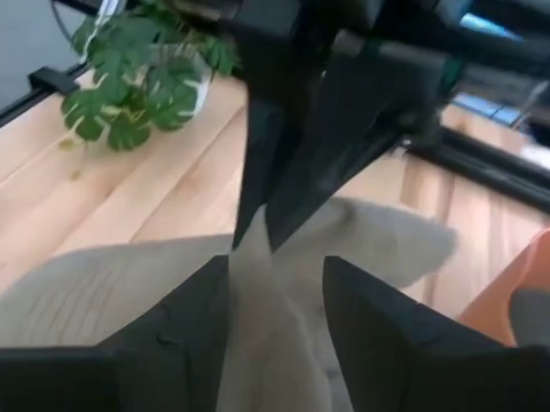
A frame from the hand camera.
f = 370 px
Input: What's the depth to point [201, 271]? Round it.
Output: 9 cm
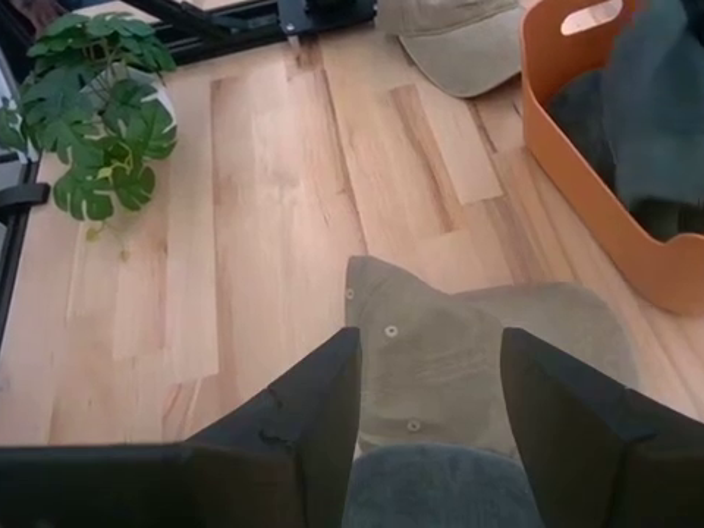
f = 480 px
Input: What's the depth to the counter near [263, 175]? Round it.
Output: 49 cm
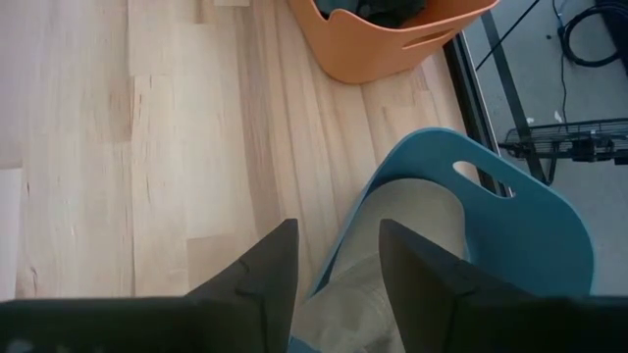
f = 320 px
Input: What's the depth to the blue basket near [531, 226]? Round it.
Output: 29 cm
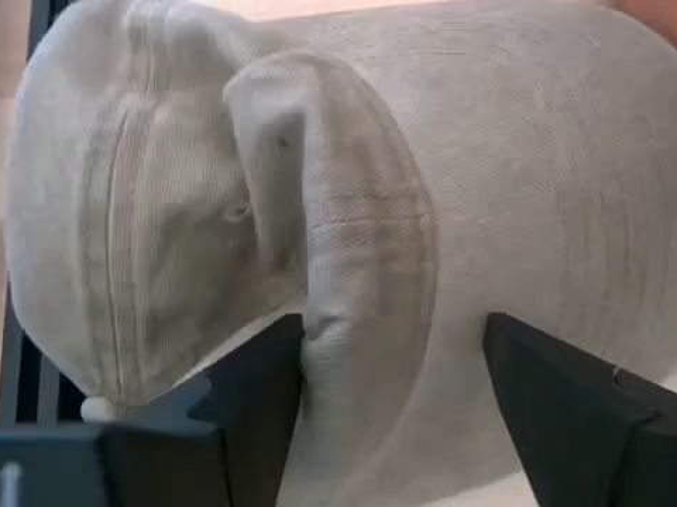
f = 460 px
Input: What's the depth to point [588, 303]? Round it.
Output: 11 cm
